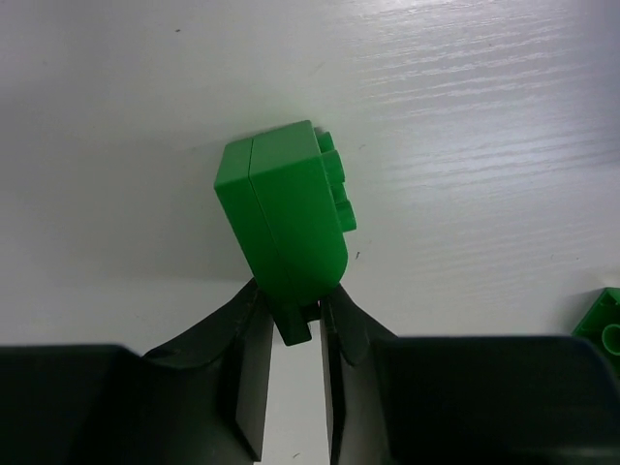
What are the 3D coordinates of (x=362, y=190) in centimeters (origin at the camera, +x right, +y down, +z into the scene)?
(1.7, -1.5, 13.4)

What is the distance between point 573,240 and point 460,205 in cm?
5.3

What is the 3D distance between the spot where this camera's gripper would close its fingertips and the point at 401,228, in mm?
45

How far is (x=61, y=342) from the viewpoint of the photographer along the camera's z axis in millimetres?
165

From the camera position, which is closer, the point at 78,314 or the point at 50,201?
the point at 50,201

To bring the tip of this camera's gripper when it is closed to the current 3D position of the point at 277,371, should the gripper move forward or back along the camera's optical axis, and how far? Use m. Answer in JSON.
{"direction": "forward", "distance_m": 0.035}

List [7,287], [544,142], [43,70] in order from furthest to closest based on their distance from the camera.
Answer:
[7,287] → [544,142] → [43,70]

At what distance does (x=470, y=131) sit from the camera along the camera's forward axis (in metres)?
0.124

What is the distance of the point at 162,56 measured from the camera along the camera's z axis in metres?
0.108

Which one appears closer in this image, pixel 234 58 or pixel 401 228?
pixel 234 58

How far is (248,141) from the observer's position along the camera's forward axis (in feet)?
0.386

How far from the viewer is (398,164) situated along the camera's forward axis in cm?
12.9

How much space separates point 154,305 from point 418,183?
4.57 inches

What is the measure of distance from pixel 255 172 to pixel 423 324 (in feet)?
0.371

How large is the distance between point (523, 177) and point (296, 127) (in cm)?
8.3

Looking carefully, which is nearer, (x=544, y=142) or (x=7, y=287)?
(x=544, y=142)

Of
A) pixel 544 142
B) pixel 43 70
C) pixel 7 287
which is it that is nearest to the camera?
pixel 43 70

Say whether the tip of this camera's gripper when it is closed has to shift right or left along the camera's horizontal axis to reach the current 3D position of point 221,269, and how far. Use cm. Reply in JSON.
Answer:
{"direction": "left", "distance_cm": 3.0}

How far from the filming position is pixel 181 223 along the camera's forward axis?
137 millimetres

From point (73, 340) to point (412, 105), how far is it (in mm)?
169

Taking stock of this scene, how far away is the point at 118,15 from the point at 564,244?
0.570 feet

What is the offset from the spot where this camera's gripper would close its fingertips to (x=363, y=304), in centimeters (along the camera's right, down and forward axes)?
(2.8, 1.2, 1.4)

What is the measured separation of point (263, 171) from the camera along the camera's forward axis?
0.323ft

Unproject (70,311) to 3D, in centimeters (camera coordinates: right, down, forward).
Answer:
(-10.1, 3.3, 15.6)

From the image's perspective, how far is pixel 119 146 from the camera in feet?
0.396

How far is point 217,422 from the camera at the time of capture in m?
0.065

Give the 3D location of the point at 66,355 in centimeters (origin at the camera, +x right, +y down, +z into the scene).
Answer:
(-2.2, 1.1, 3.3)
